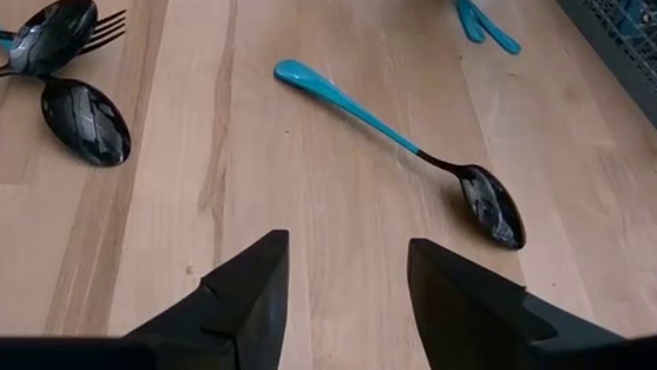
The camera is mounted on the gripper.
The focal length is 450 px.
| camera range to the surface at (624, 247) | 12.9 inches |
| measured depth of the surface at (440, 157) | 12.3 inches |
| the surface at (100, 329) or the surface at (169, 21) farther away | the surface at (169, 21) |
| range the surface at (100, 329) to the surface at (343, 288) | 4.6 inches |
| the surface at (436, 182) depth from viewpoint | 11.8 inches |
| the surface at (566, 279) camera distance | 11.7 inches |
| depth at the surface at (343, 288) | 9.5 inches |
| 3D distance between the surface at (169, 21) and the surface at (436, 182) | 8.1 inches |
